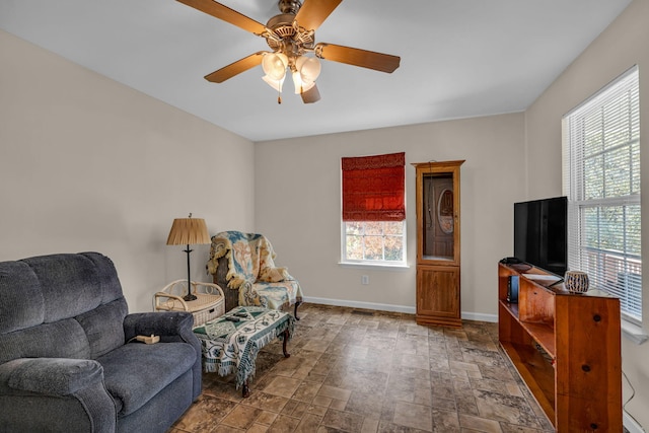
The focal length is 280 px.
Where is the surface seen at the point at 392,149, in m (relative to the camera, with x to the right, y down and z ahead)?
(0.95, -0.93, 3.94)

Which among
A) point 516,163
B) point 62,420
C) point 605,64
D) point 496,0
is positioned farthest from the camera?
point 516,163

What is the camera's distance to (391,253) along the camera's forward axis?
4.02 m

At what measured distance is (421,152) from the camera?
12.5ft

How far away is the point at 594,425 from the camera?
1636 millimetres

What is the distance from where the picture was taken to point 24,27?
1868 millimetres

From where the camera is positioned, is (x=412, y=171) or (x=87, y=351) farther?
(x=412, y=171)

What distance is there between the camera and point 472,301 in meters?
3.62

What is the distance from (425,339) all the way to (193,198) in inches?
124

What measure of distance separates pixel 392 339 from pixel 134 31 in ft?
11.5

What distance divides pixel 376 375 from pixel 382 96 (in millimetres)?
2664

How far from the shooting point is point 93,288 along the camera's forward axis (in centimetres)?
192

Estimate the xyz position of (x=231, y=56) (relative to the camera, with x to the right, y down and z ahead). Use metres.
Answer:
(-0.72, -1.24, 2.20)

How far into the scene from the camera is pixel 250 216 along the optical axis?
15.1 feet

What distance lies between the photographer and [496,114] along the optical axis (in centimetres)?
347

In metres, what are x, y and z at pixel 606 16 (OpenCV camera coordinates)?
(1.79, -1.26, 1.79)

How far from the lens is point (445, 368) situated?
2.52 m

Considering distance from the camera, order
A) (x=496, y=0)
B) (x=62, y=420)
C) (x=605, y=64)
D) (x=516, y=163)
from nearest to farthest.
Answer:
1. (x=62, y=420)
2. (x=496, y=0)
3. (x=605, y=64)
4. (x=516, y=163)

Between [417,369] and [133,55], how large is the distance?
349cm

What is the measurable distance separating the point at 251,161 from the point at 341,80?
97.3 inches

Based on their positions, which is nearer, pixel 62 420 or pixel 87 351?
pixel 62 420

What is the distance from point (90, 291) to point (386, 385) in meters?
2.27

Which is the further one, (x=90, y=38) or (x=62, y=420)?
(x=90, y=38)
